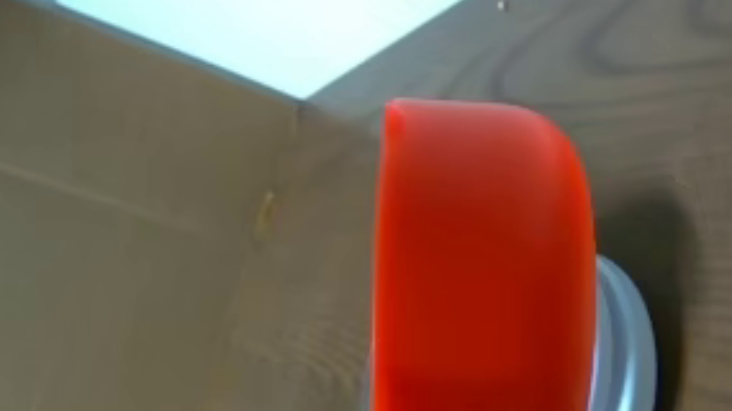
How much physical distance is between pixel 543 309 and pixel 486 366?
10 mm

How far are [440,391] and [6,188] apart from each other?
1080 millimetres

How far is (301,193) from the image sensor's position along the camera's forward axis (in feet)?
3.38

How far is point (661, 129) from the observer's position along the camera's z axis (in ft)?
1.40

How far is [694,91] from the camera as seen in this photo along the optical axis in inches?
16.25

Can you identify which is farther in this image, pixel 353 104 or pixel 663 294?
pixel 353 104

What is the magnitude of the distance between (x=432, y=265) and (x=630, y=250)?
33.6 centimetres

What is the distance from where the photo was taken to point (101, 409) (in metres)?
1.08

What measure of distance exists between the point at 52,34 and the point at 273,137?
319 mm

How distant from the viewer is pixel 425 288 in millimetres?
101

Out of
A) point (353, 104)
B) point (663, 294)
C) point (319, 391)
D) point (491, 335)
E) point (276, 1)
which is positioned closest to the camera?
point (491, 335)

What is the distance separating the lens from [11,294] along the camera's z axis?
1.06 metres

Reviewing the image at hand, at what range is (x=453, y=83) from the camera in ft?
2.29

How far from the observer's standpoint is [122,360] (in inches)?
43.16

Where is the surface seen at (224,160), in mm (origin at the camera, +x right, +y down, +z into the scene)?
(-196, -60, 1170)

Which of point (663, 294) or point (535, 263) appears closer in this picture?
point (535, 263)

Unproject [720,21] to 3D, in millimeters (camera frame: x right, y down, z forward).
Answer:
(171, -88, 413)

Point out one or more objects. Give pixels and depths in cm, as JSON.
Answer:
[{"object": "scoop", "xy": [481, 291], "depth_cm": 10.2}]
